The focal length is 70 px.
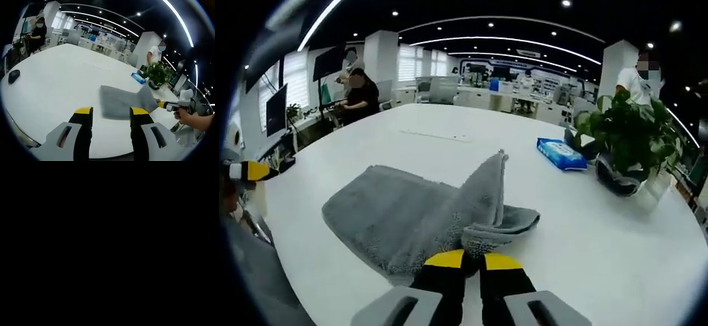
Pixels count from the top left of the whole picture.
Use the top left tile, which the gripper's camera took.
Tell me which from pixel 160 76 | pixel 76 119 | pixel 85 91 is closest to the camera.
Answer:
pixel 76 119

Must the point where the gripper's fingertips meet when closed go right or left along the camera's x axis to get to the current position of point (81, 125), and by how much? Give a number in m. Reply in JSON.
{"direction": "left", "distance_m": 0.029}

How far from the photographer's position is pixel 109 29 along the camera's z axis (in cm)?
490.5

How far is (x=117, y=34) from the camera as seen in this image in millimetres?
5161

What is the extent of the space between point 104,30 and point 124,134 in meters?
6.261

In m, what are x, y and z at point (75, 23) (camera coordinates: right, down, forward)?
(-2.985, -4.552, 4.131)

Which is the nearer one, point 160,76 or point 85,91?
point 85,91

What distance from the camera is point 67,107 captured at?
188 millimetres

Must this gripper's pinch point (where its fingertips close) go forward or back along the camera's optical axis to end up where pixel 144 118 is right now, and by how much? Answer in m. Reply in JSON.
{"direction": "back", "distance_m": 0.052}

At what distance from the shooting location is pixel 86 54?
2.450ft

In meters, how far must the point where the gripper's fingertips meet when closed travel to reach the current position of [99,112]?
0.137

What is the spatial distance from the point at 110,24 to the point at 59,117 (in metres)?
6.352

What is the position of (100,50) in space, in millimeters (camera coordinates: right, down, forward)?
(-735, -1948, 4810)

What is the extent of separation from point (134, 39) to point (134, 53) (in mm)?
2436

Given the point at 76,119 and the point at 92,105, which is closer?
the point at 76,119

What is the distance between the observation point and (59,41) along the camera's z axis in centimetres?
184.9

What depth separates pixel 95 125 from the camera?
18.0cm

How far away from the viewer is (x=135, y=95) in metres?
0.435

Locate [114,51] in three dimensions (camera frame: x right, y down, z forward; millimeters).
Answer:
(166, -1034, 2716)

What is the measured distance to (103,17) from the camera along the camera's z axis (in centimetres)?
364.1

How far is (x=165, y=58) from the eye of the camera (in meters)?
4.406

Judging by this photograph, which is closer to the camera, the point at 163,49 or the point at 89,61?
the point at 89,61

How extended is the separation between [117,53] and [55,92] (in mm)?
2798

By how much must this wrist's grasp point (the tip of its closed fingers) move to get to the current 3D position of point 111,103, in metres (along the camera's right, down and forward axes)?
(0.006, 0.063, 0.175)

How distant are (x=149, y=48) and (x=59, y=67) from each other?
3.497 meters

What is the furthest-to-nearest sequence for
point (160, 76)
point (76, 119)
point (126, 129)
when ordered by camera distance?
point (160, 76) → point (126, 129) → point (76, 119)
